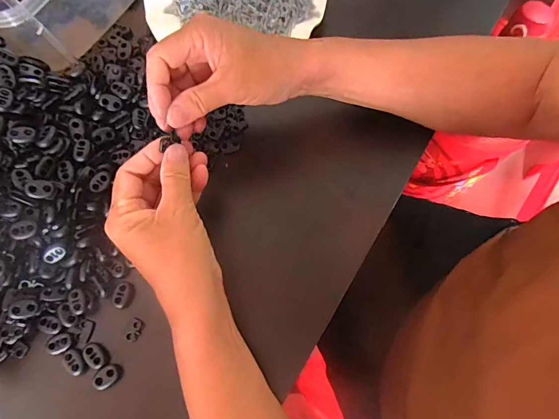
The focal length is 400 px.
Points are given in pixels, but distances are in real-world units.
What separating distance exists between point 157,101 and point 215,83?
4.4 cm

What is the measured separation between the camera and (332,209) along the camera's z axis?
0.388m

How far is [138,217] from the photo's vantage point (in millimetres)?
275

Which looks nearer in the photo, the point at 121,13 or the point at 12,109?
the point at 12,109

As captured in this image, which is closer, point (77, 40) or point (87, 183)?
point (87, 183)

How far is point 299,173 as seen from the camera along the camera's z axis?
387mm

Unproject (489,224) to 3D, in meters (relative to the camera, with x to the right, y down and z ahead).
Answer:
(0.264, 0.020, 0.506)

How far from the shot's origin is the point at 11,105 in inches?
12.88

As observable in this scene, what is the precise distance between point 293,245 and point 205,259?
13.4cm

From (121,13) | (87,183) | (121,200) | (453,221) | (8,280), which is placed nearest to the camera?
(121,200)

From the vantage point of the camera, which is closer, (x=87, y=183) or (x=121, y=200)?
(x=121, y=200)

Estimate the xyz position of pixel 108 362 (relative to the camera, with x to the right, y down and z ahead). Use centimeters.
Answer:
(-13.8, 12.3, 31.5)

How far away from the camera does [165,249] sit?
264mm

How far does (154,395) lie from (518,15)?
74.2 cm

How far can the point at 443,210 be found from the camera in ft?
1.707

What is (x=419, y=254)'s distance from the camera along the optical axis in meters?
0.529

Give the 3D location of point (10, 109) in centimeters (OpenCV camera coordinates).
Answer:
(-22.6, -8.4, 32.7)

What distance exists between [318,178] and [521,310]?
0.197 meters

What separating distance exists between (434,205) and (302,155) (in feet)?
0.768

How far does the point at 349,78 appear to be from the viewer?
314 mm

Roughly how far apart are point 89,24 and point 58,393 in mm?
375

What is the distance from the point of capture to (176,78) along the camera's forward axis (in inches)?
12.21

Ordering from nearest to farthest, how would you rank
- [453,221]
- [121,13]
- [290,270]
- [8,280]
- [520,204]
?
[8,280] < [290,270] < [121,13] < [453,221] < [520,204]
